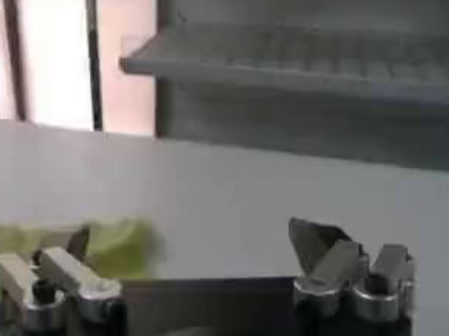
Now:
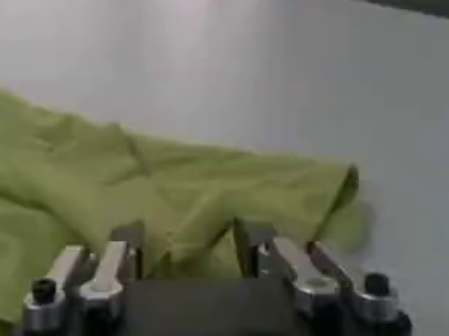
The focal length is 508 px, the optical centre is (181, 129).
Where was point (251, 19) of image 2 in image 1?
[107, 185]
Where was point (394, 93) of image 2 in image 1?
[253, 266]
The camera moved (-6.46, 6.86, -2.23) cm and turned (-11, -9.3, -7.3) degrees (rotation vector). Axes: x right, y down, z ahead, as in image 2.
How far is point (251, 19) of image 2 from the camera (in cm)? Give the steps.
In image 1: (107, 185)
Lens distortion: small
With the camera's turn undone = (107, 185) rotated by (11, 9.3, 7.3) degrees = (190, 83)
Disparity in y = 83 - 19 = 64 px
Pixels from centre = 83 - 129 = -46 px
Depth = (focal length * move down - pixels from centre * move ahead) / disparity = (508 * 6.86 - (-46) * (-2.23)) / 64 = (3484.88 - 102.58) / 64 = 3382.3 / 64 = 52.8 cm
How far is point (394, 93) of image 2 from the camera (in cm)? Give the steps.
In image 1: (253, 266)
Lens distortion: small
With the camera's turn undone = (253, 266) rotated by (11, 9.3, 7.3) degrees = (324, 181)
Disparity in y = 181 - 93 = 88 px
Pixels from centre = 181 - 129 = 52 px
Depth = (focal length * move down - pixels from centre * move ahead) / disparity = (508 * 6.86 - 52 * (-2.23)) / 88 = (3484.88 - (-115.96)) / 88 = 3600.84 / 88 = 40.9 cm
